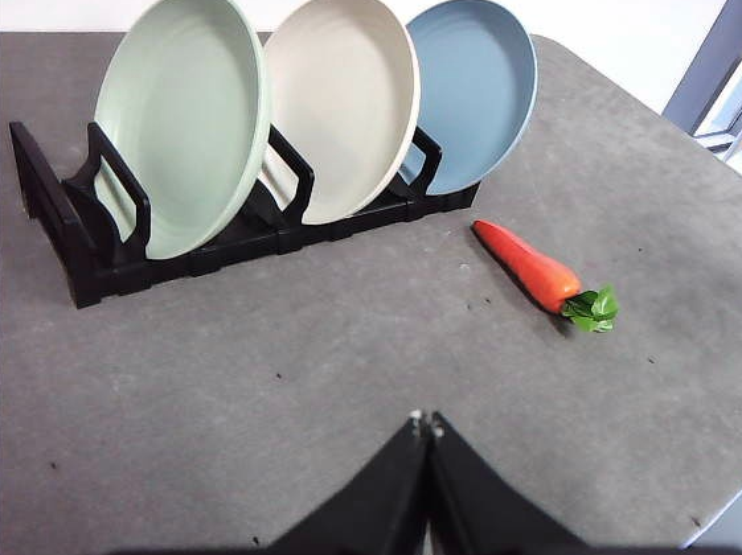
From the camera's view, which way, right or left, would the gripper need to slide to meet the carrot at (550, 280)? right
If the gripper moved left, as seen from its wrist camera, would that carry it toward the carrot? no
